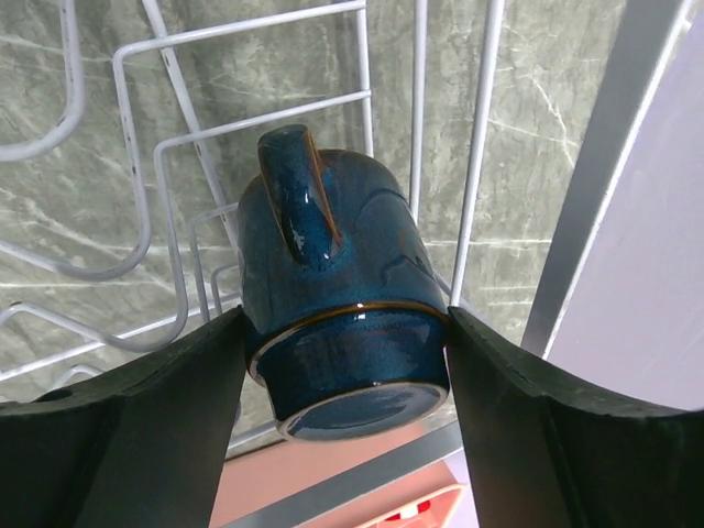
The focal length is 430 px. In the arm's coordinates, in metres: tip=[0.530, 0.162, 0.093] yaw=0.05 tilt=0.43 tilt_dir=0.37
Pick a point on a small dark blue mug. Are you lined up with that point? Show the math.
Small dark blue mug: pixel (345, 310)
Going straight down, the gripper lands at: (344, 315)
Offset right in the image ≈ -0.008 m
Offset up in the image ≈ 0.028 m
Image right, in the arm's axes = (cos(yaw), sin(yaw)) = (cos(0.05), sin(0.05)) = (0.999, 0.050)
Image up, in the arm's axes = (-sin(yaw), cos(yaw)) = (-0.050, 0.999)
Move = offset right × image right + offset up × image up = -0.008 × (0.999, 0.050) + 0.028 × (-0.050, 0.999) = (-0.009, 0.028) m
New position = tip + move = (0.530, 0.162) + (-0.009, 0.028) = (0.521, 0.190) m
Length of the move = √((-0.009)² + 0.028²) = 0.029 m
Lined up (within 0.02 m)? 0.029 ≥ 0.02, so no
